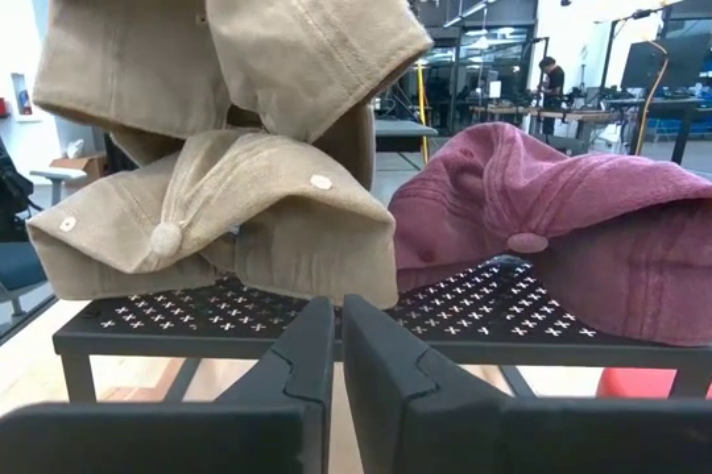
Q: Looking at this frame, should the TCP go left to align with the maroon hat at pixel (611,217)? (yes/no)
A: No
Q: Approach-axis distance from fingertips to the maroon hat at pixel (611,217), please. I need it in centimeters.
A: 9.6 cm
